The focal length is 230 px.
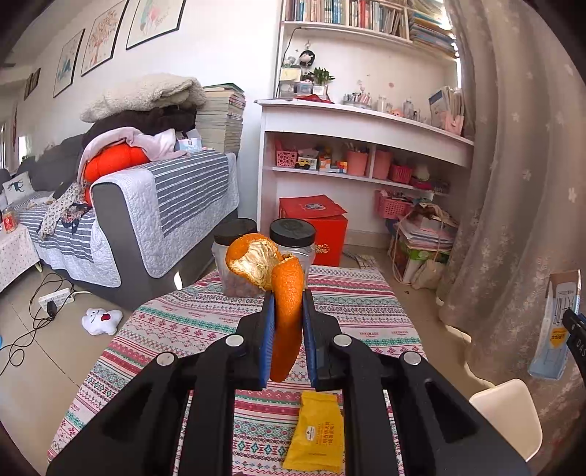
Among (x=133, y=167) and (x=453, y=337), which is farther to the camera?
(x=453, y=337)

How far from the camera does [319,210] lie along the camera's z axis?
3.474 feet

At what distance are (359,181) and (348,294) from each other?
91.8 centimetres

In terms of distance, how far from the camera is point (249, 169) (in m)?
1.272

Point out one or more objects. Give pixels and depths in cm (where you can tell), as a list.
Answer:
- plush toy (101, 319): 58.8 cm
- red box (315, 223)
- carton (557, 326)
- grey sofa (147, 227): 55.2 cm
- patterned tablecloth (190, 330): 40.8 cm
- yellow packet (317, 436)

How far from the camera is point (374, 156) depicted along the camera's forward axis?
3.428ft

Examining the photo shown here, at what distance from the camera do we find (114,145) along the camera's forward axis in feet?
1.847

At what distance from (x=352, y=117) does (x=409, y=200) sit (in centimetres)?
63.9

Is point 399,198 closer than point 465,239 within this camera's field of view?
No

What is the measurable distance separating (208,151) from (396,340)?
1.003m

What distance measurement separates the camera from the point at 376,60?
0.937m

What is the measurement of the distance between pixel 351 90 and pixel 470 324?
4.337 ft

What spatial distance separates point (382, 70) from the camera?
961 millimetres

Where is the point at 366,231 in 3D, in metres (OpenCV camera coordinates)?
(0.504, -0.067, 1.402)

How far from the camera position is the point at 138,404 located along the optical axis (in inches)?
1.71

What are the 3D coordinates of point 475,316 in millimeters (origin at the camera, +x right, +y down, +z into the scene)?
(755, 300, 637)

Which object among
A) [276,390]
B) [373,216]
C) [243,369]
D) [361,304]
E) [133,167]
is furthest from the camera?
[373,216]

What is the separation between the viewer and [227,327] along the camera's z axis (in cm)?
42.8
